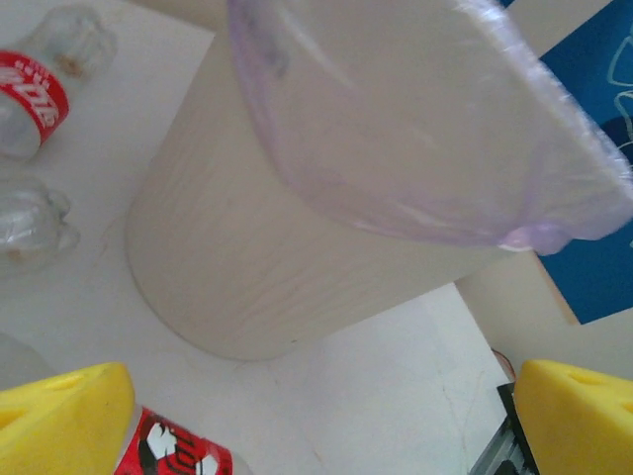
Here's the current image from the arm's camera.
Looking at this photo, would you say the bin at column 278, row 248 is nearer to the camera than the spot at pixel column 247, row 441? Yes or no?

yes

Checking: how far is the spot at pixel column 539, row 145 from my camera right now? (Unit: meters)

approximately 0.140 meters

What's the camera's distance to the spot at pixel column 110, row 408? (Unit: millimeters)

approximately 85 millimeters

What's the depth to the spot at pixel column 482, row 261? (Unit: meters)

approximately 0.207 meters

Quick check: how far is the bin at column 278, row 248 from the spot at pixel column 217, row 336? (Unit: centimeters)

approximately 12.7 centimeters

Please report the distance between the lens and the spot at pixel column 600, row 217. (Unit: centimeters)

approximately 17.6 centimeters

